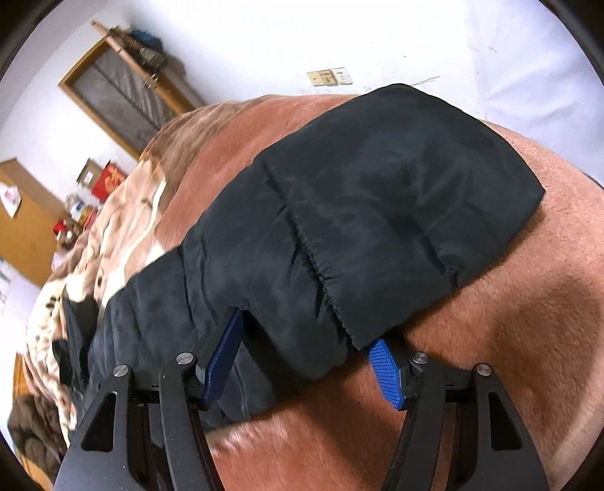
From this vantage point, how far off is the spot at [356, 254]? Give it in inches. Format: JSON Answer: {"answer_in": 4.0}
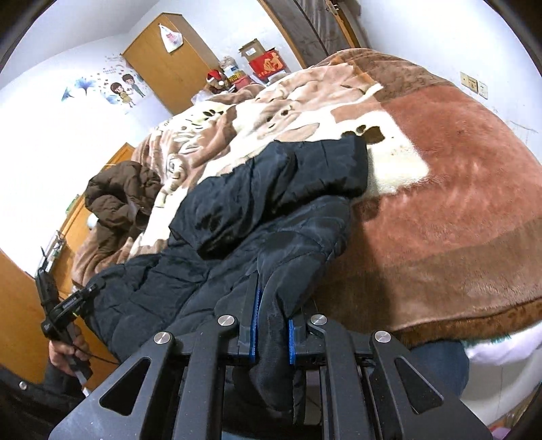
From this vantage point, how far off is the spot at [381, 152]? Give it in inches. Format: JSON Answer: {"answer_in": 13.9}
